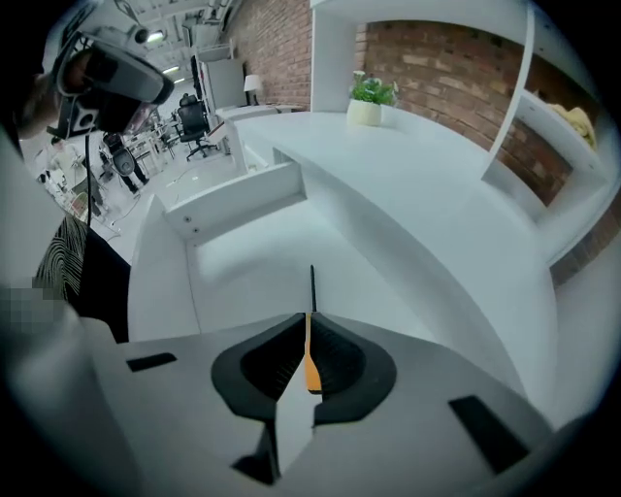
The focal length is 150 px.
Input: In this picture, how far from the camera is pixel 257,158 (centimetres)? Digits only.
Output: 40.2
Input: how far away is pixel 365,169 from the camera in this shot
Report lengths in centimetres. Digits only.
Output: 18.5
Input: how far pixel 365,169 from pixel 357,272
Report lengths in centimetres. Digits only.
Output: 15.9
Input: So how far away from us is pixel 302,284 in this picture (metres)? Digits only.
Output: 0.220
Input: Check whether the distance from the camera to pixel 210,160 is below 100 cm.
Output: no
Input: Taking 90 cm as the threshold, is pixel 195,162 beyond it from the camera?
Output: yes
